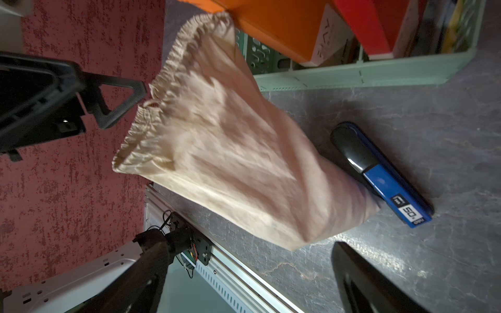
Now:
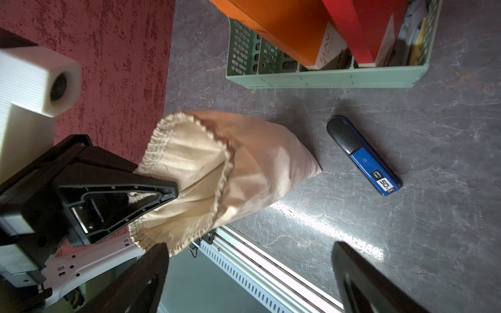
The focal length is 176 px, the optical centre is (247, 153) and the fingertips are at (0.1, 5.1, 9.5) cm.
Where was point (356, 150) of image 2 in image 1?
[370, 167]
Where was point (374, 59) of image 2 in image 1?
[391, 47]
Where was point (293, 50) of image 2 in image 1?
[278, 42]
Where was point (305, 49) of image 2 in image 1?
[295, 40]
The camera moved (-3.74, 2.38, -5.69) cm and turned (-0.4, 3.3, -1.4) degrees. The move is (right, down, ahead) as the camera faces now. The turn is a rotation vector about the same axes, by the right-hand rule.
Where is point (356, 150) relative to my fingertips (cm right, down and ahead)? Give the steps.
In image 1: (370, 167)
Lens distortion: small
Without the rotation = (370, 167) rotated by (0.4, -3.3, 1.4) degrees = (355, 168)
Disparity in y = 168 - 150 = 18 px
Pixels from centre = 168 - 153 = 15 px
Depth = (focal length * move down - pixels from centre * move ahead) / disparity = (176 * 2.38 - 15 * (-5.69)) / 18 = (418.88 - (-85.35)) / 18 = 504.23 / 18 = 28.0 cm
Right of the camera ≈ 17.5 cm
Down from the camera ≈ -0.4 cm
Offset = (right, down, depth) - fingertips = (17.5, -0.4, 28.0) - (0.1, 5.1, 9.5) = (17.4, -5.5, 18.5) cm
Between the fingers? no
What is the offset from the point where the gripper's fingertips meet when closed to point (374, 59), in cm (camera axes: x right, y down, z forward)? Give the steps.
In image 1: (391, 47)
Lens distortion: small
Without the rotation = (391, 47) rotated by (0.4, -3.3, 1.4) degrees = (378, 53)
Disparity in y = 53 - 59 = -6 px, too small to triangulate
Depth ≈ 22.4 cm
Right of the camera ≈ 16.2 cm
Down from the camera ≈ -11.2 cm
Offset = (right, down, depth) - fingertips = (16.2, -11.2, 22.4) - (0.1, 5.1, 9.5) = (16.1, -16.3, 12.9) cm
Between the fingers? no
